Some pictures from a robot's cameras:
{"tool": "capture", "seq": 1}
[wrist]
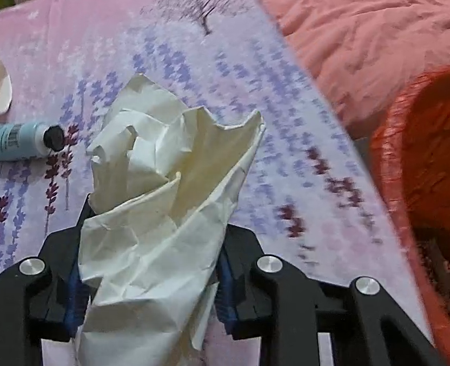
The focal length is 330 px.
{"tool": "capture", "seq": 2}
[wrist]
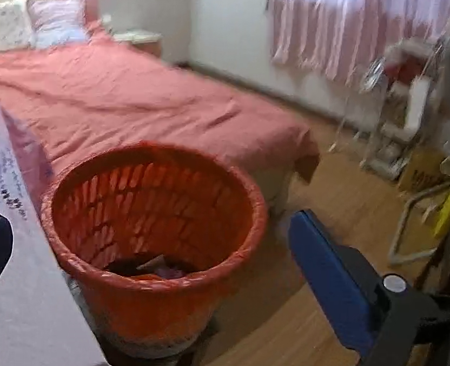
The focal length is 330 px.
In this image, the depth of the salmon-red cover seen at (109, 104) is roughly 1264 millimetres.
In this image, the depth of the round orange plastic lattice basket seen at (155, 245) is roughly 592 millimetres.
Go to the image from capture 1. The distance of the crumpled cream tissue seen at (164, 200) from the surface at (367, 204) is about 125 millimetres.
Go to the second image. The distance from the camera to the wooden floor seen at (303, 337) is 1021 millimetres.
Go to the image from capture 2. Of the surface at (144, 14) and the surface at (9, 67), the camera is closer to the surface at (9, 67).
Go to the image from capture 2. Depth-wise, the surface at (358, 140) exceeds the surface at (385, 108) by 408 millimetres.
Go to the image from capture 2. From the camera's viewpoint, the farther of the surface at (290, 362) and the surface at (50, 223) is the surface at (290, 362).
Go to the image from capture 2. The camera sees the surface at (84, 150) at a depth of 947 millimetres.
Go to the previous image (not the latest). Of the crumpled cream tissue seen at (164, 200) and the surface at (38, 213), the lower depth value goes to the crumpled cream tissue seen at (164, 200).
